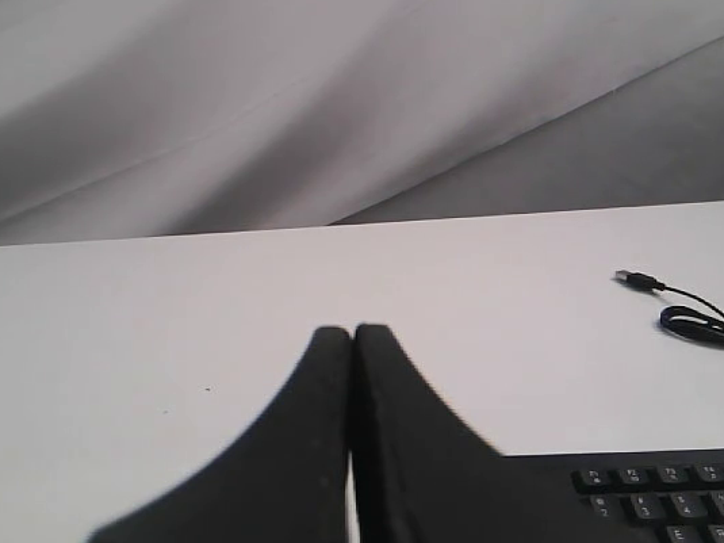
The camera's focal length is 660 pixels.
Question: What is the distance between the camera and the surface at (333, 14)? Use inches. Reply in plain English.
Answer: The camera depth at the surface at (333, 14) is 25.8 in.

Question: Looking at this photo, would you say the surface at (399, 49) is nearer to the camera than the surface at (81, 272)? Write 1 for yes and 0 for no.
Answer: 0

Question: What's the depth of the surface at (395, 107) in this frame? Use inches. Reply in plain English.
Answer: The surface at (395, 107) is at a depth of 29.2 in.

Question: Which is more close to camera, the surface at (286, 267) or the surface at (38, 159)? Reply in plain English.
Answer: Out of the surface at (286, 267) and the surface at (38, 159), closest to the camera is the surface at (286, 267).

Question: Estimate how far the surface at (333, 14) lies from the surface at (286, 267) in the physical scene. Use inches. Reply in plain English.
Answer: distance from the surface at (286, 267) to the surface at (333, 14) is roughly 10.6 in

